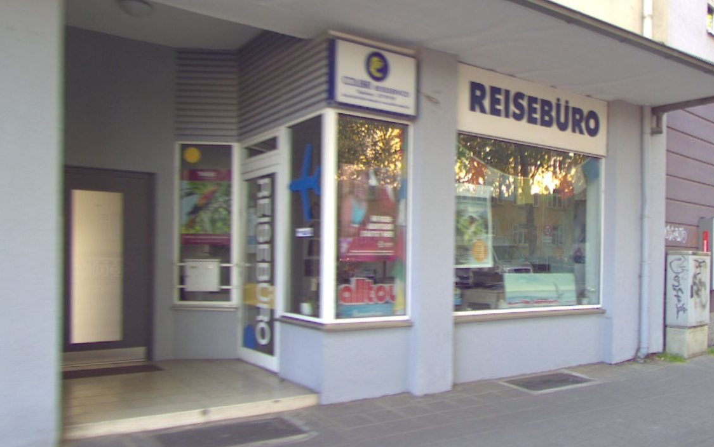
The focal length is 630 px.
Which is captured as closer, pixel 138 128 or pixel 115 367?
pixel 115 367

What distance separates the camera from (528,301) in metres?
7.02

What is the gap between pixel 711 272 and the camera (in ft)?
27.1

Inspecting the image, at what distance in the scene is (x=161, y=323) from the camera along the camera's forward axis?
24.0ft

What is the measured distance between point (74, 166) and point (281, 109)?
7.68 feet

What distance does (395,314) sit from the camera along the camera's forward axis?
19.4 ft

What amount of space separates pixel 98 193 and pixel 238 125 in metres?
1.66

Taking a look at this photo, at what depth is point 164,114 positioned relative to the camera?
741 cm

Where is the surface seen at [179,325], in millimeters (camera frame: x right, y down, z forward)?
(-2014, 1126, 7386)

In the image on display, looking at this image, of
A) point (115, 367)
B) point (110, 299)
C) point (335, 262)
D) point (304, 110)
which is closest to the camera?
point (335, 262)

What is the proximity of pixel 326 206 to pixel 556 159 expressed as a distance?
15.5 ft

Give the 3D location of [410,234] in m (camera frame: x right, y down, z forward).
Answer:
(0.51, 0.10, 6.00)

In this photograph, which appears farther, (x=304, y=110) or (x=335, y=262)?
(x=304, y=110)

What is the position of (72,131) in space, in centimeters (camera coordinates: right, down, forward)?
(-292, -90, 691)

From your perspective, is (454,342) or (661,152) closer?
(454,342)

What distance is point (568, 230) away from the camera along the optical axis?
8691mm

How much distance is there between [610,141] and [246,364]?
16.4ft

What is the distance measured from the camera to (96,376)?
6771mm

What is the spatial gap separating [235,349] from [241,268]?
0.90 metres

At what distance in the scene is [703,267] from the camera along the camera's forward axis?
8.13 metres

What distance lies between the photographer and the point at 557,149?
732 centimetres

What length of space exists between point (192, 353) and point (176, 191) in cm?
179

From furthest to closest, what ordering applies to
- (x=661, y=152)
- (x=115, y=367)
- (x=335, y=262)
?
1. (x=661, y=152)
2. (x=115, y=367)
3. (x=335, y=262)
